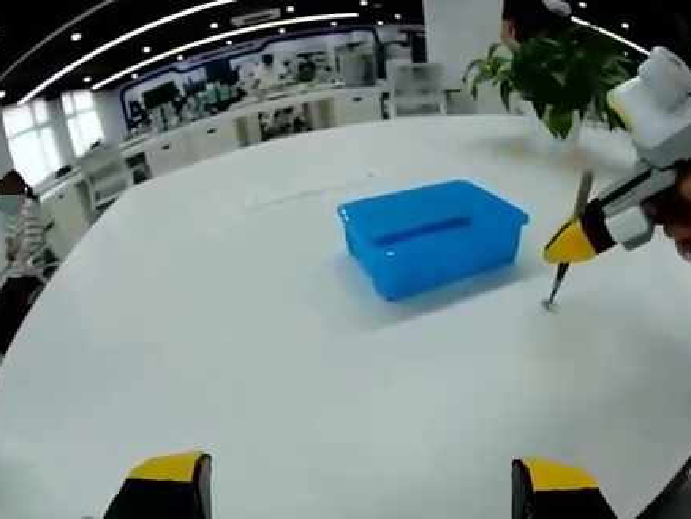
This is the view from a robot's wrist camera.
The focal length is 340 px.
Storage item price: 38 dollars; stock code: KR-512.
I'd like the distance from the camera to pixel (207, 342). In centimetres, please. No need to be exact. Tell me briefly. Answer: The depth of pixel (207, 342) is 28 centimetres.
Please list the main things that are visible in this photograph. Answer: White table, blue plastic box, leafy green plant, yellow-and-black gripper parts, chairs
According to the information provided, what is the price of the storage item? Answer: The price of the storage item is 38 dollars.
Estimate the camera's range to pixel (558, 163). In centimetres, please. No need to be exact. Tell me briefly. Answer: Pixel (558, 163) has a depth from the camera of 60 centimetres.
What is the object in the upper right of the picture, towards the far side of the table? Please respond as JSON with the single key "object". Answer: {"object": "leafy green plant"}
What's the distance to pixel (544, 347) from the camera position? In centimetres, please. No need to be exact. Use a full sentence. Answer: Relative to the camera, pixel (544, 347) sits at a depth of 22 centimetres.
Guess how far the bare white table near (237, 375) is from the lens. In centimetres, please. No need to be exact. Use a full sentence. Answer: The z-distance from the camera to the bare white table near (237, 375) is 24 centimetres.
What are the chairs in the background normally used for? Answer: Sitting on
